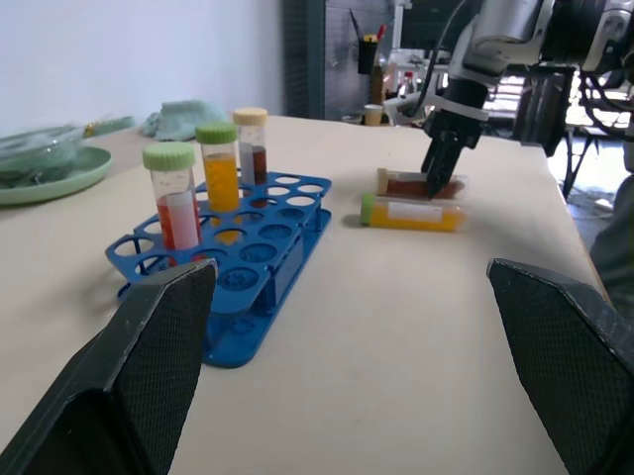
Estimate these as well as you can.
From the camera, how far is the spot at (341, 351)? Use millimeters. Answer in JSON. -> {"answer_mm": 259}
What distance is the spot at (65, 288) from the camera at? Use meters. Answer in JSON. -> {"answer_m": 0.318}
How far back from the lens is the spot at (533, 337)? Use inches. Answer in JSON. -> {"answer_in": 3.1}
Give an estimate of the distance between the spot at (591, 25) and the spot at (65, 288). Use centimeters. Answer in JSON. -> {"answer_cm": 50.7}
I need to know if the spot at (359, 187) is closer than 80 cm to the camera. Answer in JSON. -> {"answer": true}
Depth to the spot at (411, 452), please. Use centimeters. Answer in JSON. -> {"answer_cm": 19.6}
